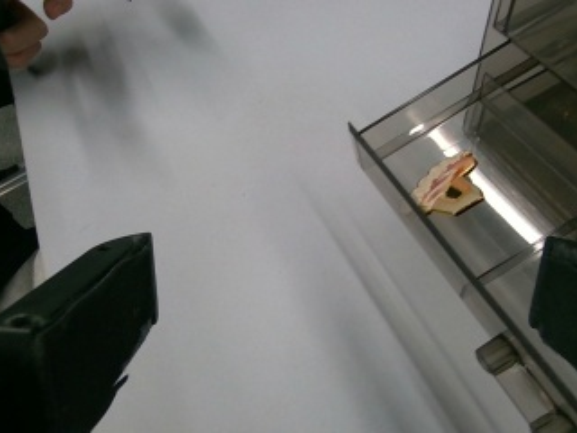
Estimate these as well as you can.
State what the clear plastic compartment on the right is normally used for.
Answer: Storing small items
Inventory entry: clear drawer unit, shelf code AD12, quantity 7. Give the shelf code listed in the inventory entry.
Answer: The shelf code is AD12.
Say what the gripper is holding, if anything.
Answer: The gripper isn't holding anything.
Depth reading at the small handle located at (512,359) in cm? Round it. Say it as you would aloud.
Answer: Twelve centimetres
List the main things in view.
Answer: White tabletop, open clear drawer, small decorated item, black gripper fingers, part of a hand
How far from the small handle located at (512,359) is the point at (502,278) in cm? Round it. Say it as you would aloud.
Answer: Seven centimetres
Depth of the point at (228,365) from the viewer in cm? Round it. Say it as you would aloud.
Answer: Twenty centimetres
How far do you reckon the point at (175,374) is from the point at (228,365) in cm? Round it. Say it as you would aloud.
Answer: Three centimetres
